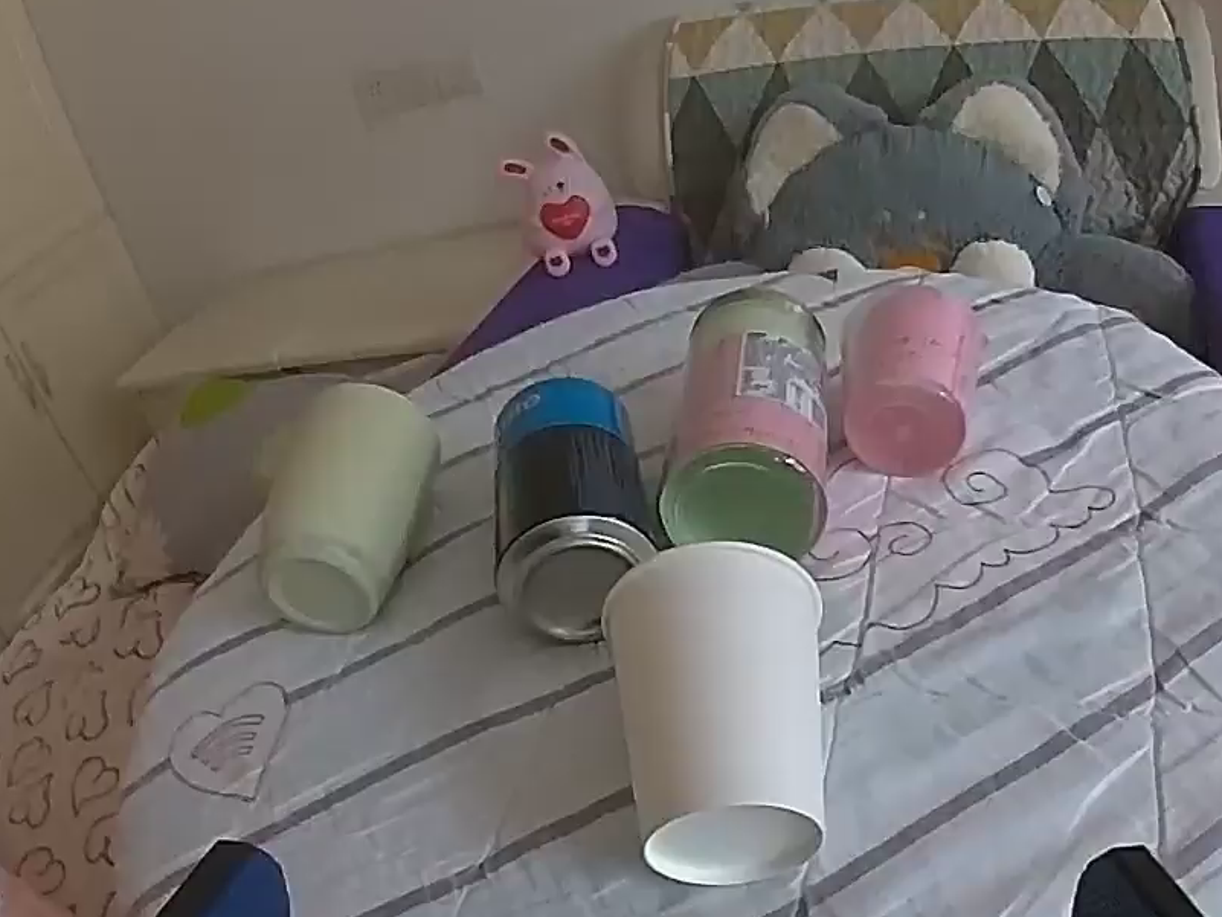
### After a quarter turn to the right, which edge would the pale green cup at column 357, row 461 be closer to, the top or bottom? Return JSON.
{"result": "top"}

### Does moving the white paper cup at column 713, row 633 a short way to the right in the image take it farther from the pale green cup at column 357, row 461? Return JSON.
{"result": "yes"}

